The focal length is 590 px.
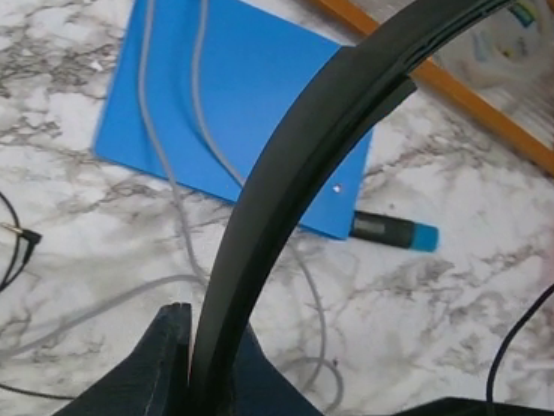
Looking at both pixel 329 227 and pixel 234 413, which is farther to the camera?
pixel 329 227

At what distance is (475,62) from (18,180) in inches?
16.37

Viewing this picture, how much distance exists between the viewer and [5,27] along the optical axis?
39.7 centimetres

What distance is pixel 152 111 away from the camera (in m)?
0.441

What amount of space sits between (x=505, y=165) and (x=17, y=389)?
53.3 cm

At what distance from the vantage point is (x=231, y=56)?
0.475 m

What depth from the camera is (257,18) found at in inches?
19.20

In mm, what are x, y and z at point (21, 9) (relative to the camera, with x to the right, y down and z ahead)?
(-177, -138, 403)

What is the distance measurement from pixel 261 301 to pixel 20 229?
0.203 metres

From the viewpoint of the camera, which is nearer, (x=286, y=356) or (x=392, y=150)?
(x=286, y=356)

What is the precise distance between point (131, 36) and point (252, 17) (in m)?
0.103

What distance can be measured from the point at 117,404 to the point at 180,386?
0.052 feet

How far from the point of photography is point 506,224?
657mm

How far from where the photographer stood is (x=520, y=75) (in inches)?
22.91

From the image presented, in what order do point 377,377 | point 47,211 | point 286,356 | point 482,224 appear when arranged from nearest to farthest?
point 47,211
point 286,356
point 377,377
point 482,224

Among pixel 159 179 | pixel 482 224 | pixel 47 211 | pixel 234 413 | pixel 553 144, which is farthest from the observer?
pixel 553 144

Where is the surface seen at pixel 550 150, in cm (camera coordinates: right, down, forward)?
(29.5, -6.1, 66.3)

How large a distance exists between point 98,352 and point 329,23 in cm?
34.6

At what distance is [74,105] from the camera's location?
41.9 cm

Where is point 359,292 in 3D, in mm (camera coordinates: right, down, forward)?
(75, 78, 547)

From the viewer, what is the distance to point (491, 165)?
2.129 feet

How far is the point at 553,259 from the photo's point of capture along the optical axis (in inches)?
27.45

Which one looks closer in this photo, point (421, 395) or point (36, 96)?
point (36, 96)
